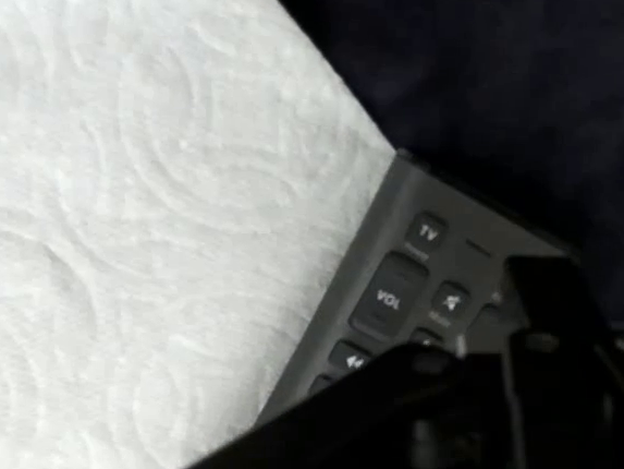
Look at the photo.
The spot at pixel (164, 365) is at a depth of 201 millimetres.
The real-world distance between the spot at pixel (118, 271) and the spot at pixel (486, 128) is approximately 98 millimetres.
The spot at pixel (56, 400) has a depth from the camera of 197 millimetres.
